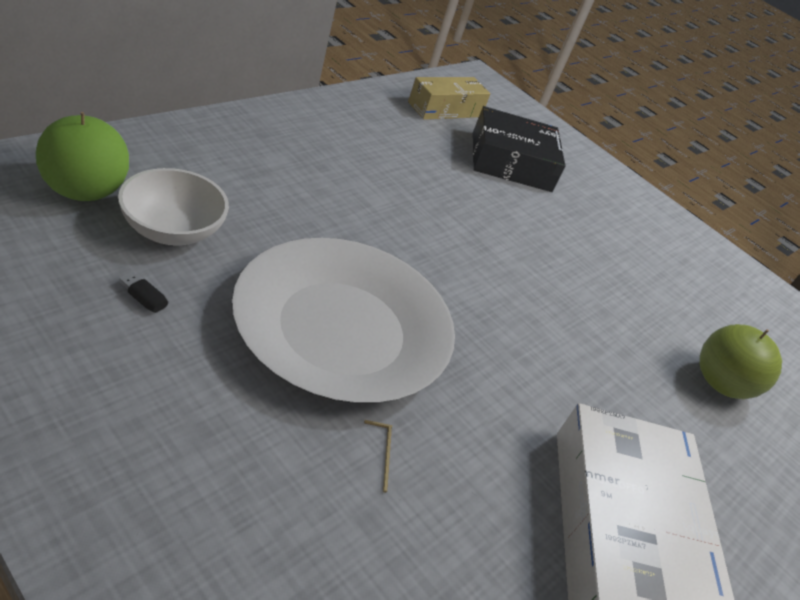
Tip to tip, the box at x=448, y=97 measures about 0.097 m.
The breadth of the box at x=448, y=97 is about 0.049 m.
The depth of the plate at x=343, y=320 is 0.581 m.
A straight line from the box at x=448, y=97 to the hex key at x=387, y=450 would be 0.491 m long.
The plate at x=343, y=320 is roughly 0.172 m across.
